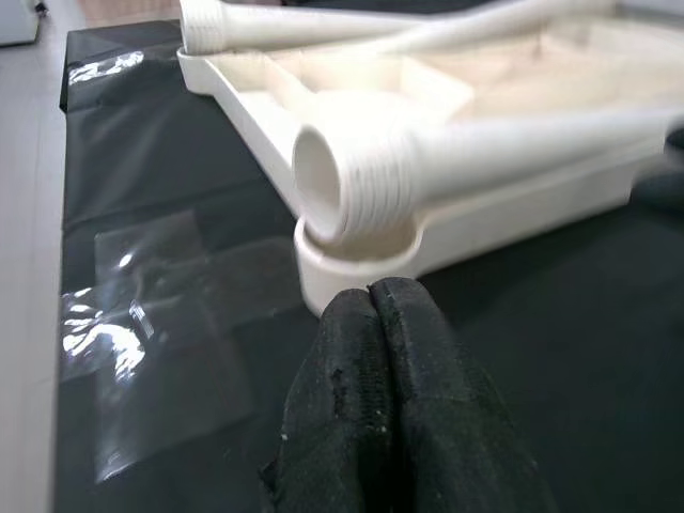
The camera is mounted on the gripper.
Query: If you stretched a string from the white leg at 448,159 straight to the spot at 204,454, how long would it be? (Unit: centimetres) A rough figure will do.
Result: 16
Query: How far back from the lens is the white leg at 448,159? (Unit: centimetres) A rough figure will do.
Result: 17
Query: how far the spot at 203,329 from the spot at 426,37
(Unit: centimetres) A rough figure will do.
Result: 37
Query: Compute the depth of the spot at 428,333 in camera coordinates. (Unit: centimetres) A rough figure will do.
Result: 7
Query: Which has the larger distance to the camera, the spot at 217,146 or the spot at 203,329?
Result: spot at 217,146
